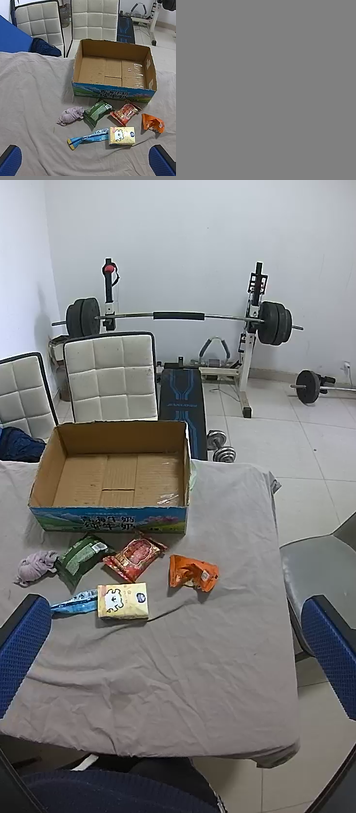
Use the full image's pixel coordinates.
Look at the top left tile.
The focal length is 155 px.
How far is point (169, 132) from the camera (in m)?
0.575
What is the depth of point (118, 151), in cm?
54.7
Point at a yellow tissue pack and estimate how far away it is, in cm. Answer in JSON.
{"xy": [122, 136], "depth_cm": 53.7}
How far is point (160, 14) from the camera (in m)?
2.050
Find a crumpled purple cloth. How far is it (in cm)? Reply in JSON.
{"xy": [70, 115], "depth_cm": 59.5}
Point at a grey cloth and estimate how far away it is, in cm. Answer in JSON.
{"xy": [8, 106], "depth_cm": 64.8}
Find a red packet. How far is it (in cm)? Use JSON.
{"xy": [125, 113], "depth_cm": 60.8}
